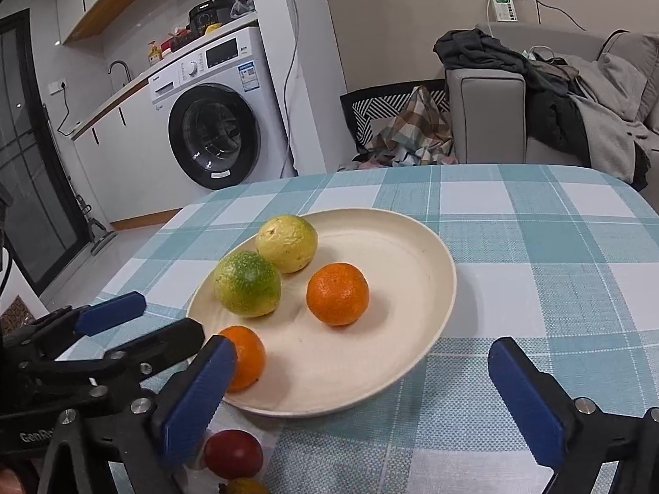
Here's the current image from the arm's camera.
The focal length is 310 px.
Is the large orange at <338, 294> more than 74 millimetres wide, edge to edge? No
